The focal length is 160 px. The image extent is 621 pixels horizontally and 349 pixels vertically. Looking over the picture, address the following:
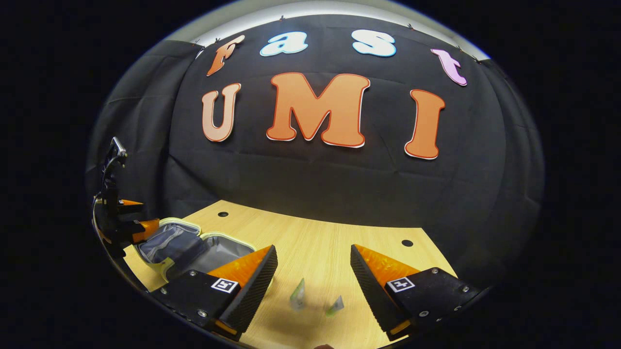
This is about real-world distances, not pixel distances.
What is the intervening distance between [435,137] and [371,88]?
0.32 metres

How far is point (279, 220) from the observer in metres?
0.65

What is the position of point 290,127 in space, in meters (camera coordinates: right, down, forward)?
(-0.082, -0.212, 0.542)

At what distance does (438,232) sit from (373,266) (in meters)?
0.79

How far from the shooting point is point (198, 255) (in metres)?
0.33

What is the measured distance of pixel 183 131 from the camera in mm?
659

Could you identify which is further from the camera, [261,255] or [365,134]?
[365,134]

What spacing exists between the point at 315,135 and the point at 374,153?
219 mm

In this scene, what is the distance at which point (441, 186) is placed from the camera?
19.27 inches

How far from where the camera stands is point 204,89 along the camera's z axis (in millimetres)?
572

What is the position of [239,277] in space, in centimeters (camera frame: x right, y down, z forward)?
(-5.2, 8.0, 8.1)

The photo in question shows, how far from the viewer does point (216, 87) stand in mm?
558

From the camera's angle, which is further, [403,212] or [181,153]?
[181,153]

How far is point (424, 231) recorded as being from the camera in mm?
566

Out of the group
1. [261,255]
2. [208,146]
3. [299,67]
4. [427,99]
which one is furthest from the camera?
[208,146]

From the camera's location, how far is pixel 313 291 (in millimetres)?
310

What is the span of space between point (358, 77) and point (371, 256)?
595 mm

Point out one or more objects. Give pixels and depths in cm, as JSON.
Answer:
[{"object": "suitcase", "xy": [194, 247], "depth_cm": 32.0}, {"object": "light wooden table", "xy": [315, 243], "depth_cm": 52.3}]
